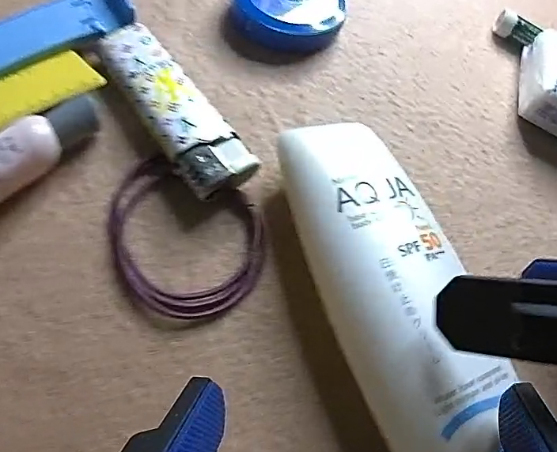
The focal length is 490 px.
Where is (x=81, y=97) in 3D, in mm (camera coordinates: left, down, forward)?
(68, -44, 153)

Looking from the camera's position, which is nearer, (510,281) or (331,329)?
(510,281)

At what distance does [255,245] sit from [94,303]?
5.4 centimetres

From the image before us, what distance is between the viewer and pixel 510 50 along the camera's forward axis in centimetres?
22.8

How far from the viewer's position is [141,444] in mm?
92

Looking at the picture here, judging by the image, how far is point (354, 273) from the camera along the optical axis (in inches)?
5.32

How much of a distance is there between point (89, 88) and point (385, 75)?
121mm

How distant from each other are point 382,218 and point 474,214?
2.32 inches

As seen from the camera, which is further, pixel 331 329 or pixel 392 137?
pixel 392 137

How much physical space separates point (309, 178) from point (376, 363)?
59 millimetres

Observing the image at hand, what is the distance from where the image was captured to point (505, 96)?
211 mm

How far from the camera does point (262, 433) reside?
0.434 ft

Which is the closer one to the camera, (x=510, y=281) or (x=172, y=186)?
(x=510, y=281)

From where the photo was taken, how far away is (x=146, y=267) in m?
0.148

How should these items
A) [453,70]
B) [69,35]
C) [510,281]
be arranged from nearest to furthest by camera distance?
[510,281] → [69,35] → [453,70]

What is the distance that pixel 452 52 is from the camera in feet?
0.710

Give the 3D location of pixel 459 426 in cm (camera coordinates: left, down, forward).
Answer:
(-4.7, 5.3, 11.5)

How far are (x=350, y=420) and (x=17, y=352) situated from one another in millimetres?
104

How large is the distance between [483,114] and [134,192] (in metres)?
0.151

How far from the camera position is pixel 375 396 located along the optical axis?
128 millimetres

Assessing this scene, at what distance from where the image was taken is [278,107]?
0.597 feet

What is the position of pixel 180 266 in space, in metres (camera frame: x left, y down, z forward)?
(0.031, 0.012, 0.150)

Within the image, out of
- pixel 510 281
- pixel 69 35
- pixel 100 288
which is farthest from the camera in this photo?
pixel 69 35
